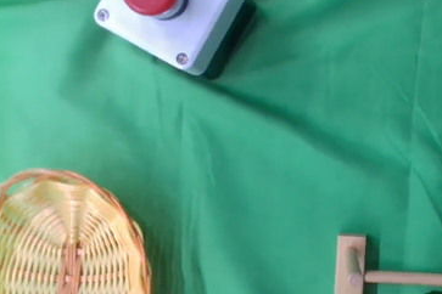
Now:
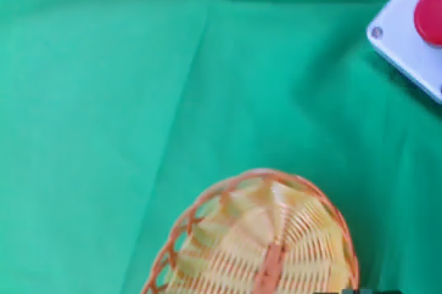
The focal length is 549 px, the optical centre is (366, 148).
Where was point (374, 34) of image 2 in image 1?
[101, 17]
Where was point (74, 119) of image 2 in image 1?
out of view
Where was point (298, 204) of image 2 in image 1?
[84, 199]
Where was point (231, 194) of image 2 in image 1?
[7, 201]
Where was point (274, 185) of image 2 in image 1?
[51, 184]
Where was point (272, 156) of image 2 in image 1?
[51, 157]
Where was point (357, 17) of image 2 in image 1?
hidden
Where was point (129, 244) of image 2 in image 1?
out of view
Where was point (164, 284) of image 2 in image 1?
out of view
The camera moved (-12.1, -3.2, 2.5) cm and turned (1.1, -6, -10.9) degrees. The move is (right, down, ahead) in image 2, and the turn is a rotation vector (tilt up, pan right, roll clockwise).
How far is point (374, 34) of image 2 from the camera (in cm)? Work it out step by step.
Match in image 1: (101, 17)
Lens distortion: small
Without the rotation = (101, 17) rotated by (-1.1, 6, 10.9) degrees = (196, -7)
Disparity in x = 196 − 374 = -178 px
Pixels from centre = 196 − 366 = -170 px
Depth = (focal length × move right − pixels from centre × move ahead) / disparity = (549 × (-12.1) − (-170) × 2.5) / (-178) = (-6642.9 − (-425)) / (-178) = -6217.9 / (-178) = 34.9 cm
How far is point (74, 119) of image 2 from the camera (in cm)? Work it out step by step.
Match in image 1: out of view, so can't triangulate
Depth ≈ 43.6 cm
